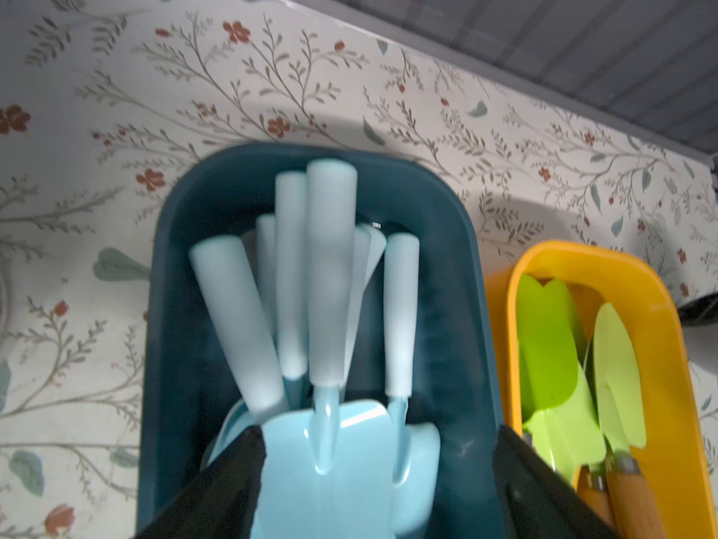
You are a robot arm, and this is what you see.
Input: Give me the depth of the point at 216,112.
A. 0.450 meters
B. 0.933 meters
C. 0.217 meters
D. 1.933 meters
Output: C
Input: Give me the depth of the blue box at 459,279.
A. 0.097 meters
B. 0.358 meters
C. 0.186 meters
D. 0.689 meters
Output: C
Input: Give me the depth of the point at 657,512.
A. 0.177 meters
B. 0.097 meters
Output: A
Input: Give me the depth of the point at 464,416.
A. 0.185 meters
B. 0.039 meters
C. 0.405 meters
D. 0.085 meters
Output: A
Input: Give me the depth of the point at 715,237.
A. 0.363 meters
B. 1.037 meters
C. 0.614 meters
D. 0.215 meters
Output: A
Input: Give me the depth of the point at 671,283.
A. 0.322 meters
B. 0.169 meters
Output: A
